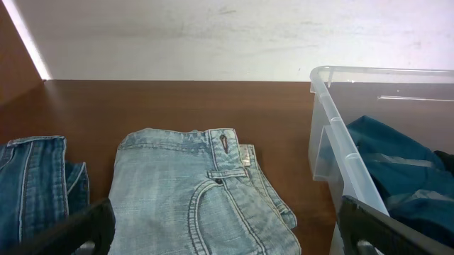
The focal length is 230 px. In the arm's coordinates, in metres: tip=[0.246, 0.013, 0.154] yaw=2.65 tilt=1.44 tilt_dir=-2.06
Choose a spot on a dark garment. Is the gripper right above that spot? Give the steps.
Dark garment: at (413, 181)
Spot straight below the gripper: below the image
Offset right in the image ~ 0.184 m
Offset up in the image ~ 0.099 m
Image right, in the arm's axes = (cos(yaw), sin(yaw)) = (cos(2.65), sin(2.65)) = (-0.882, 0.472)
Image up, in the arm's axes = (-sin(yaw), cos(yaw)) = (-0.472, -0.882)
Move = offset right * image right + offset up * image up = 0.184 * (-0.882, 0.472) + 0.099 * (-0.472, -0.882) = (-0.209, 0.000) m
Target = tip + move = (0.246, 0.013) + (-0.209, 0.000) = (0.037, 0.013) m
Distance to move = sqrt((-0.209)**2 + 0.000**2) = 0.209 m
Lined up (within 0.02 m)? 0.209 >= 0.02, so no
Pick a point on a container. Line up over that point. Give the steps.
Container: at (402, 96)
Spot straight below the gripper: below the image
Offset right in the image ~ 0.244 m
Offset up in the image ~ 0.229 m
Image right, in the arm's axes = (cos(yaw), sin(yaw)) = (cos(2.65), sin(2.65)) = (-0.882, 0.472)
Image up, in the arm's axes = (-sin(yaw), cos(yaw)) = (-0.472, -0.882)
Move = offset right * image right + offset up * image up = 0.244 * (-0.882, 0.472) + 0.229 * (-0.472, -0.882) = (-0.323, -0.087) m
Target = tip + move = (0.246, 0.013) + (-0.323, -0.087) = (-0.077, -0.074) m
Distance to move = sqrt((-0.323)**2 + (-0.087)**2) = 0.335 m
Already lined up (within 0.02 m)? 0.335 >= 0.02, so no
